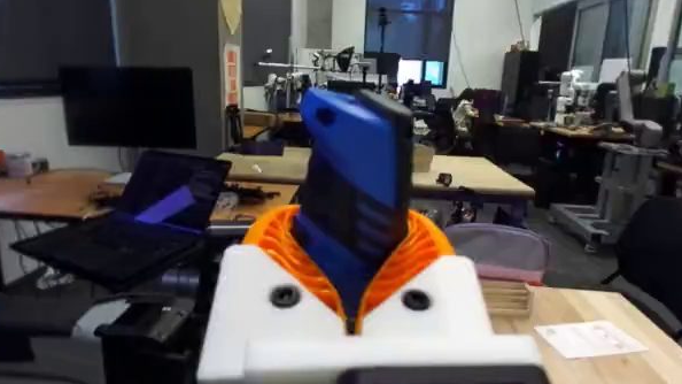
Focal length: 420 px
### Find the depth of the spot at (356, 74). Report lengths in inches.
204.8in.

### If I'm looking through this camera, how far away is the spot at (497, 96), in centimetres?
540.8cm.

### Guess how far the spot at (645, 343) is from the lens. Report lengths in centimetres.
74.4cm.

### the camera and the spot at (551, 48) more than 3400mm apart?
Yes.

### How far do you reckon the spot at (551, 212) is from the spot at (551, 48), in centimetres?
370.4cm.

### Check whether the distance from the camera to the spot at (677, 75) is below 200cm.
No.

